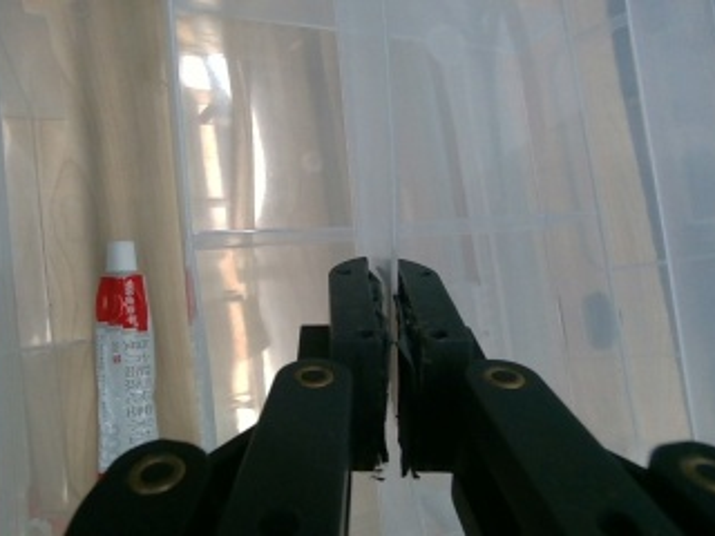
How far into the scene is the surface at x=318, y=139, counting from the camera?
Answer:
around 289 mm
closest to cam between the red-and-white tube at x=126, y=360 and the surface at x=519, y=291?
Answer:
the red-and-white tube at x=126, y=360
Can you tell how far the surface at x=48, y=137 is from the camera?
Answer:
around 250 mm
